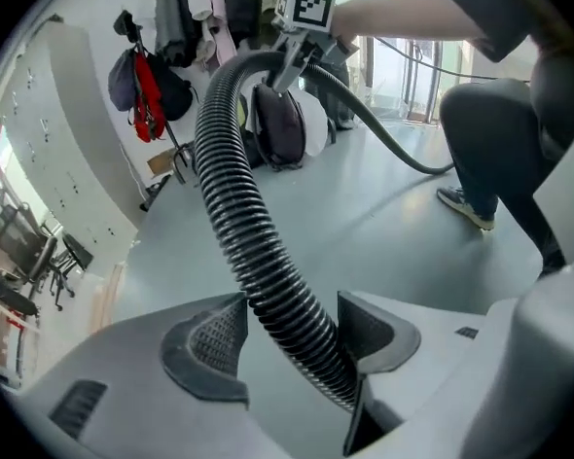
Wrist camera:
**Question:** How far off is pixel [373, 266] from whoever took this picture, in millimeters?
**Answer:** 322 mm

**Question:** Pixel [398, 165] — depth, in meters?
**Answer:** 0.637 m

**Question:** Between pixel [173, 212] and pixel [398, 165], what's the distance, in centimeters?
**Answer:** 115.5 cm

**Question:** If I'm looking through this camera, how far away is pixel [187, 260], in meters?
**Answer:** 0.401 m

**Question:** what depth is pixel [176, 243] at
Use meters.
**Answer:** 0.452 m

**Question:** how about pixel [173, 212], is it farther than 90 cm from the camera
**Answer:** No

